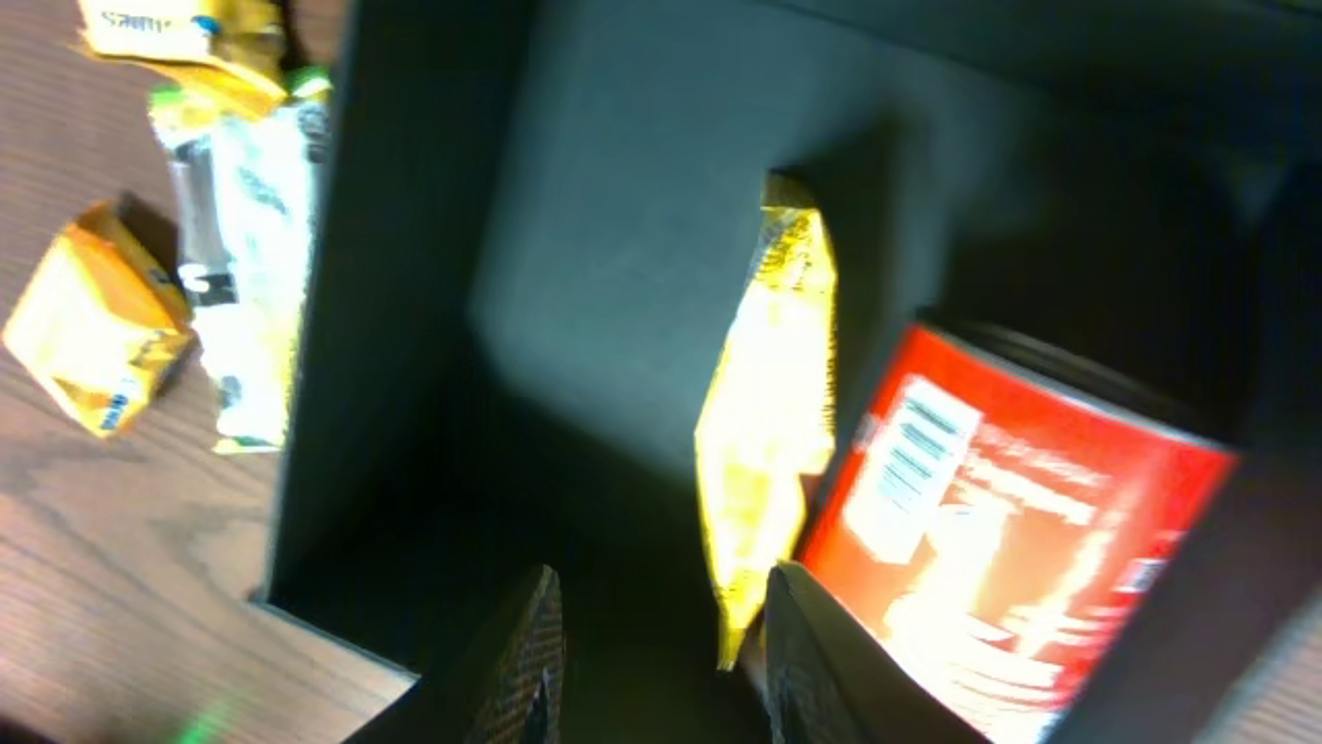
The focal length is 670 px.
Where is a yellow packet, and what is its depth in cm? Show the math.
Location: (765, 437)
Edges: (702, 408), (833, 446)
Span in pixels = √((833 − 702)² + (446 − 408)²) = 136 px
Physical span ≈ 3.3 cm
Depth = focal length × physical span ÷ span in pixels = 670 × 3.3 ÷ 136 = 16.3 cm
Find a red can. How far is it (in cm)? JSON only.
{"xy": [1025, 486], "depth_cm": 12.5}
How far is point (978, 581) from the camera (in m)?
0.131
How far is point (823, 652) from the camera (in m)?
0.067
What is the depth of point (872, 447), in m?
0.150
